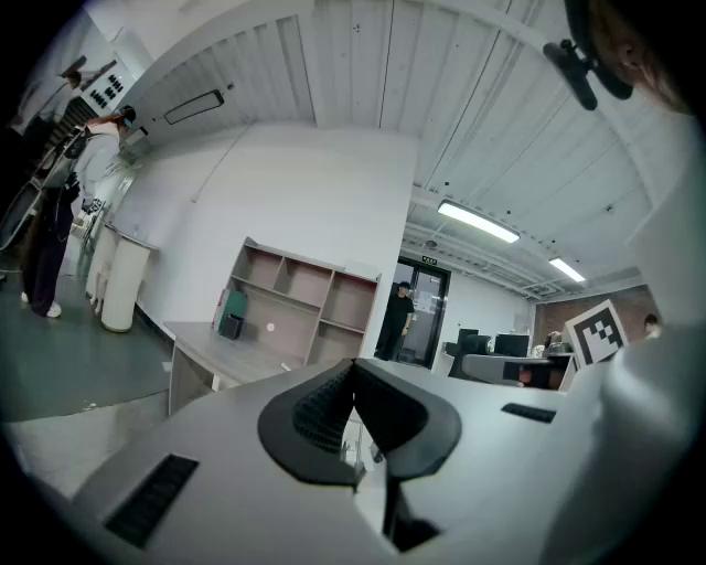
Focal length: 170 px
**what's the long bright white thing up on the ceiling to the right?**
a ceiling light

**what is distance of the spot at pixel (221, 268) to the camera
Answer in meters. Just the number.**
1.031

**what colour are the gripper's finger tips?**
the gripper's finger tips are black.

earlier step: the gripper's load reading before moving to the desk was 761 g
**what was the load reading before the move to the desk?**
761 g

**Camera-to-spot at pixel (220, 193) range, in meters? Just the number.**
1.172

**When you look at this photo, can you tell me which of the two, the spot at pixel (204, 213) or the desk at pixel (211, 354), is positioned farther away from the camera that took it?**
spot at pixel (204, 213)

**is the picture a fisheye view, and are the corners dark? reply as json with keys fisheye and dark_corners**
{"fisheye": true, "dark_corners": true}

